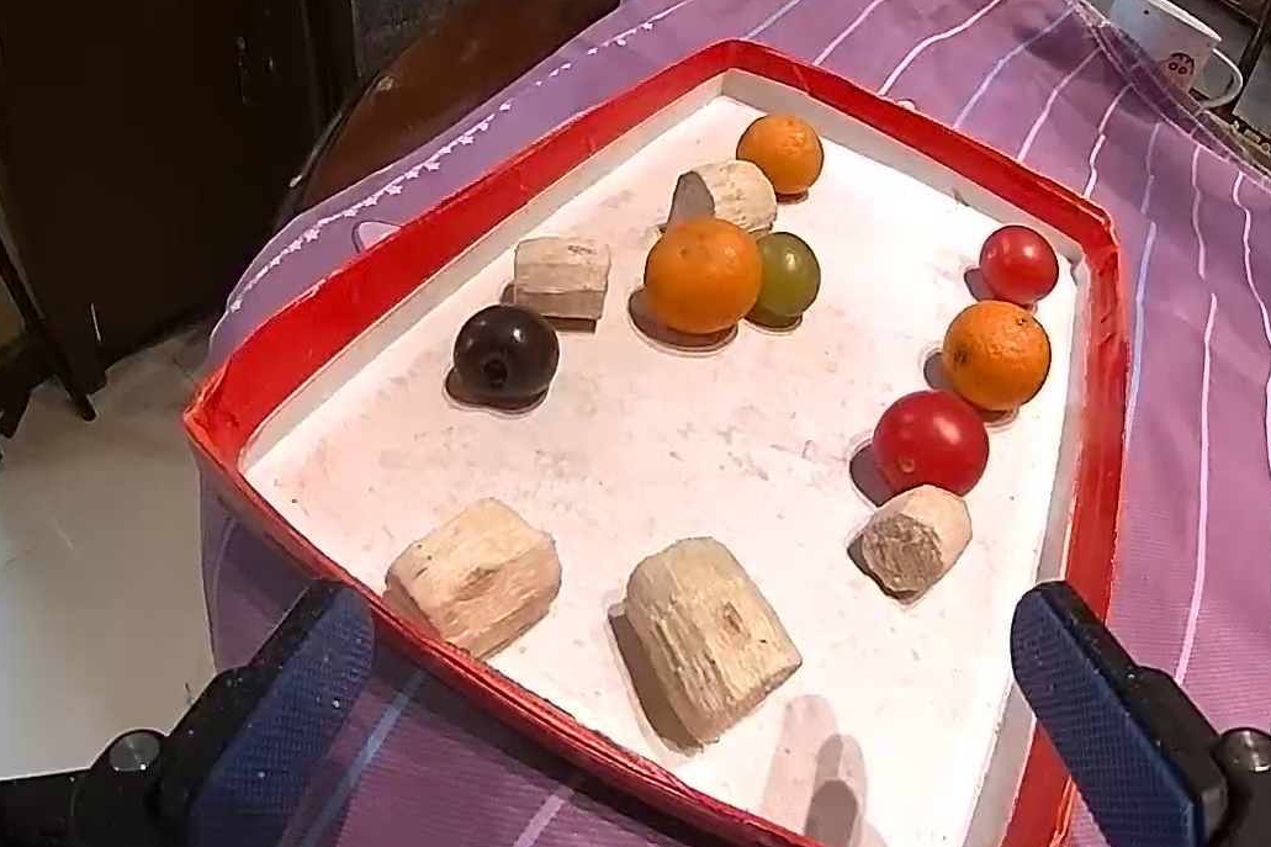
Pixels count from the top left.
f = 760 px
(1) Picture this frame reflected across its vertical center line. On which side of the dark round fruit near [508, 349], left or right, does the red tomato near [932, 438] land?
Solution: Left.
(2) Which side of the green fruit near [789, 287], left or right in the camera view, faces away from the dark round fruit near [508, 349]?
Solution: Right.
